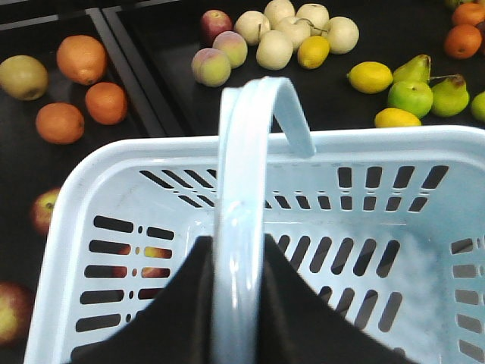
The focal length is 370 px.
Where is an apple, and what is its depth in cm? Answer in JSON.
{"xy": [411, 96], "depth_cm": 69.6}
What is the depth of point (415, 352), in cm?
27.2
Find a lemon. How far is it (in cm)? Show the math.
Pixel: (369, 77)
Opposite edges: (369, 61), (369, 93)
Span in pixels = 93 − 61 = 32 px
Physical span ≈ 6.4 cm
Depth = focal length × physical span / span in pixels = 370 × 6.4 / 32 = 74.0 cm
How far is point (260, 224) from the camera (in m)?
0.105
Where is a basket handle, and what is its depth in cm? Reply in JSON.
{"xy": [250, 105], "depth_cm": 11.6}
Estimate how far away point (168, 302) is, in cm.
8.2
